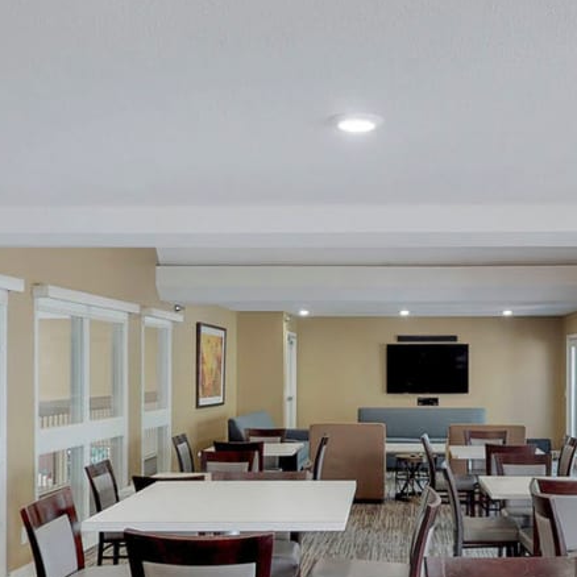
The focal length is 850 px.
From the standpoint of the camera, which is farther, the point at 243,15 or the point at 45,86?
the point at 45,86

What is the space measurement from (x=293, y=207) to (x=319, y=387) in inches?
333

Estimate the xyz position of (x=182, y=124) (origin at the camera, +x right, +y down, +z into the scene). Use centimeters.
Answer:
(-34, -53, 299)

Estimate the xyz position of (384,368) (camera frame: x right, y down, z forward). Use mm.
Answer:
(1406, 1177, 12312)

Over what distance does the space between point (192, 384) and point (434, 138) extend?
6684 mm

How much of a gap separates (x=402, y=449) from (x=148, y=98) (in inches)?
334

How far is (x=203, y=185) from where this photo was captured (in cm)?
390

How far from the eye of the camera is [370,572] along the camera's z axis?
3.17 metres

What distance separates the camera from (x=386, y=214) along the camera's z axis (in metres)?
4.25

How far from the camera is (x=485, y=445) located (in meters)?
6.32

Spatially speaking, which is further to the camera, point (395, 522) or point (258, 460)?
point (395, 522)

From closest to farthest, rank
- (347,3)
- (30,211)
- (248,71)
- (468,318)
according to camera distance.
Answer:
(347,3) < (248,71) < (30,211) < (468,318)

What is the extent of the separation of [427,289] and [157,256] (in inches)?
101

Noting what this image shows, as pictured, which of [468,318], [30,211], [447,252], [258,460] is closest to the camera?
[30,211]

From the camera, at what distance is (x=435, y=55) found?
231 centimetres

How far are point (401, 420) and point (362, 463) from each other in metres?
3.18

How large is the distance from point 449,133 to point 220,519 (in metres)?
1.56

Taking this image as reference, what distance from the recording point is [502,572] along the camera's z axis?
85.3 inches

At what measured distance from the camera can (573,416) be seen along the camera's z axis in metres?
11.0

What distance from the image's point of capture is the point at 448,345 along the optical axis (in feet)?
39.6

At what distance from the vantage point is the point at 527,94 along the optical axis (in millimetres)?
2587

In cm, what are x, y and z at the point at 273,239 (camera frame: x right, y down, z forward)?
(-7, -24, 444)

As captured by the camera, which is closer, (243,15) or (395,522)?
(243,15)
